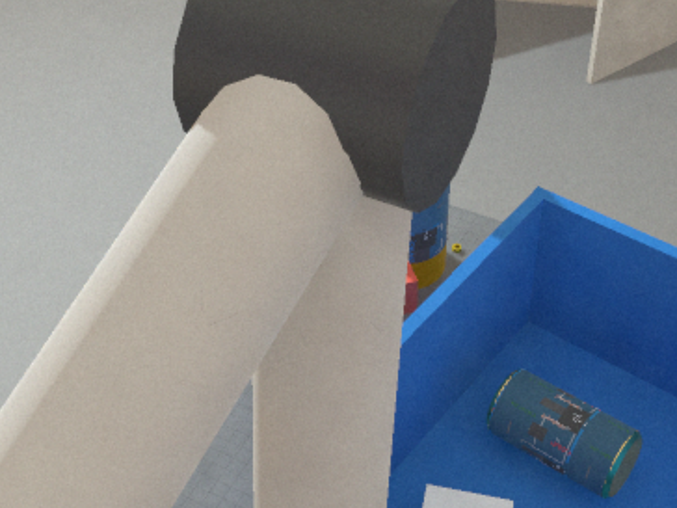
Operator: What depth does the camera see the can seen at x=564, y=432 at (centimetres)?
Robot: 107.0 cm
Operator: How far is the surface at x=610, y=307 located from the surface at x=424, y=427 (centimetres)?
Robot: 21.0 cm
Operator: How far does the surface at x=421, y=248 sit from the can seen at x=564, y=432 (centimetres)?
Robot: 25.9 cm
Operator: Quick one: depth of the surface at x=424, y=427 (centimetres)?
Robot: 113.0 cm
Operator: If I'm looking through this camera, how far away is the surface at x=272, y=187 (centimetres)?
Robot: 43.4 cm
Operator: What's the difference between how far the surface at x=452, y=196 is and how far the surface at x=676, y=395 is from the camera (centimetres)?
Robot: 140.2 cm
Operator: Depth reading at the surface at x=421, y=248 (centimetres)?
Robot: 124.1 cm
